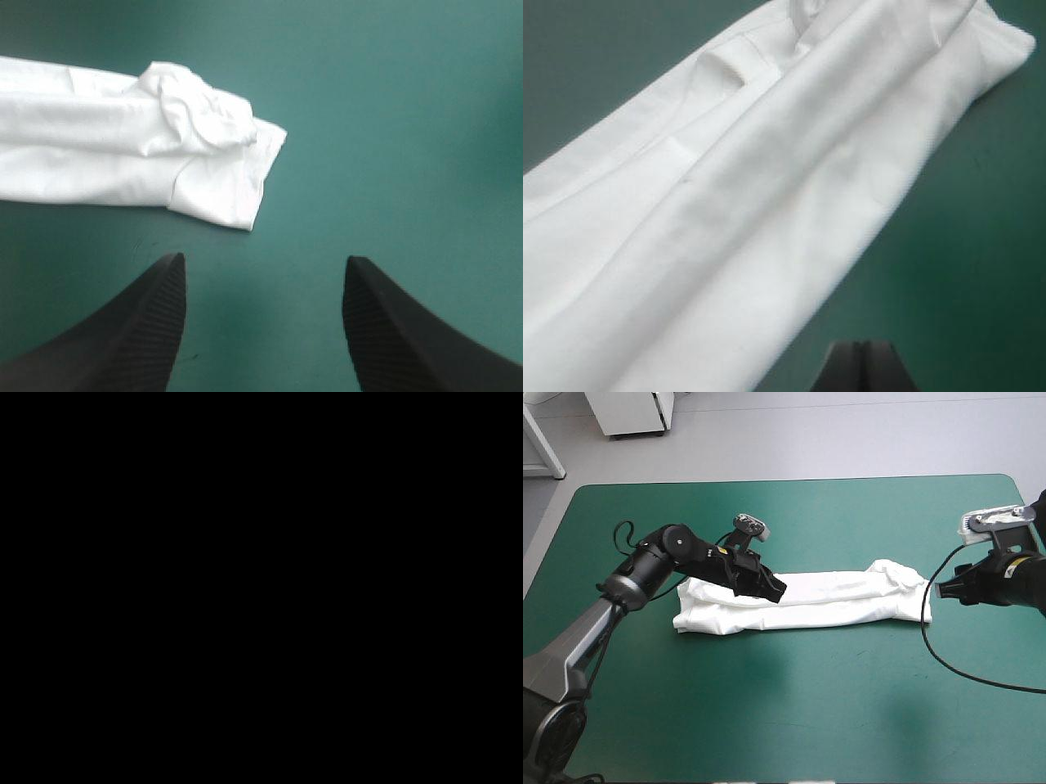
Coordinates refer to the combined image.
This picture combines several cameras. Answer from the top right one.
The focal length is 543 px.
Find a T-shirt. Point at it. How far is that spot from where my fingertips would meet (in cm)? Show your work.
Where the fingertips would meet: pixel (866, 380), depth ≈ 12.0 cm
T-shirt: pixel (732, 221), depth ≈ 27.8 cm
Ahead = object depth - fingertip depth = 27.8 - 12.0 = 15.8 cm
Right of the fingertips ≈ -6.6 cm
Down from the fingertips ≈ -3.9 cm
Distance = sqrt(ahead^2 + right^2 + down^2) = sqrt(15.8^2 + (-6.6)^2 + (-3.9)^2) = 17.6 cm
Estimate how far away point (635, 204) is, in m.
0.26
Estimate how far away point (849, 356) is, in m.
0.11
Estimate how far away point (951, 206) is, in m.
0.33
